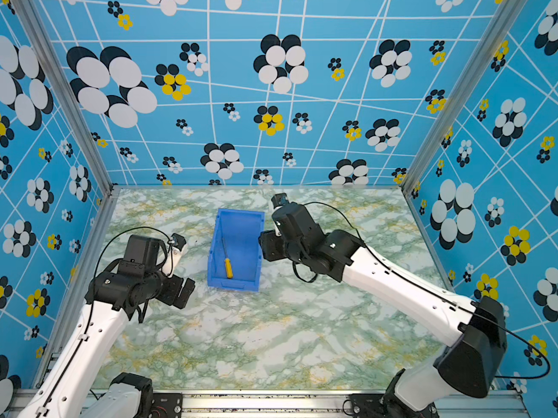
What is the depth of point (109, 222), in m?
1.13
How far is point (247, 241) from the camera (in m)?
1.06
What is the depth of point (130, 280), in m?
0.53
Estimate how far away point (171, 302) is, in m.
0.68
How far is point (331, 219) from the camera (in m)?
1.13
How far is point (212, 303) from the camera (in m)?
0.93
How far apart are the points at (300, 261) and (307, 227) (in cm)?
7.0
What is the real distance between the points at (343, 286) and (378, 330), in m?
0.15
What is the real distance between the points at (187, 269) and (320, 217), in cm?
51.0
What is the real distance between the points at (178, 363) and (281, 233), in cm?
47.9
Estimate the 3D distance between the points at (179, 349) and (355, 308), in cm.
51.5
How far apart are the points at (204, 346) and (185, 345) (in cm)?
5.3
